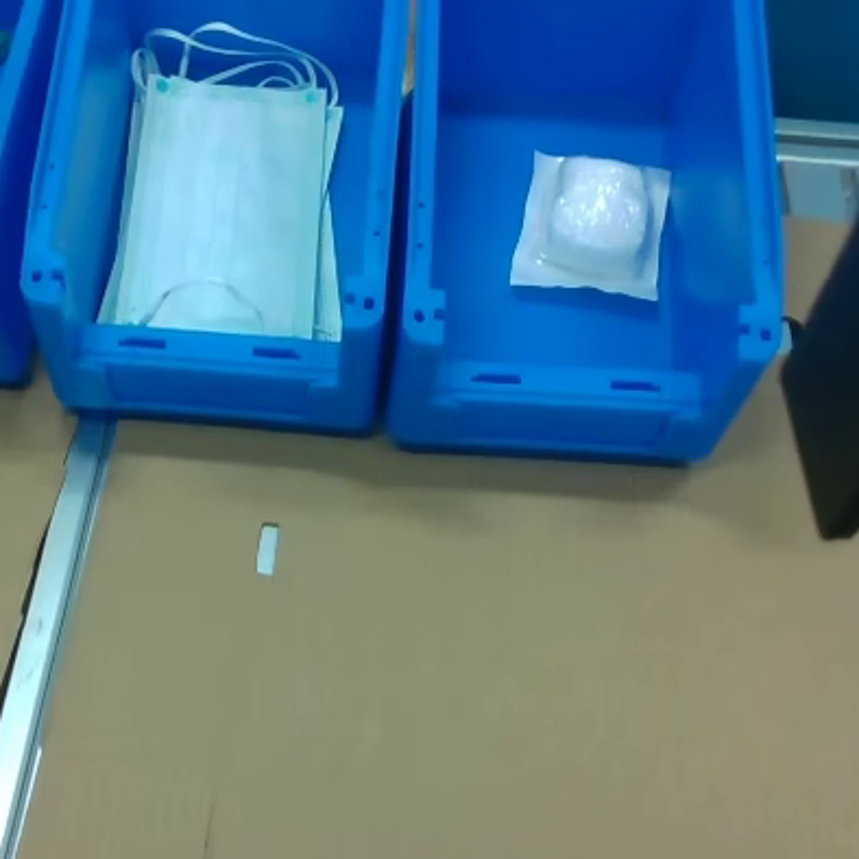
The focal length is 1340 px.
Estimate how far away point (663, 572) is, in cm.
60.2
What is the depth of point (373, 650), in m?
0.58
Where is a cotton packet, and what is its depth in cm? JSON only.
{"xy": [594, 212], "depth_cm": 65.7}
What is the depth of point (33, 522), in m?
0.61
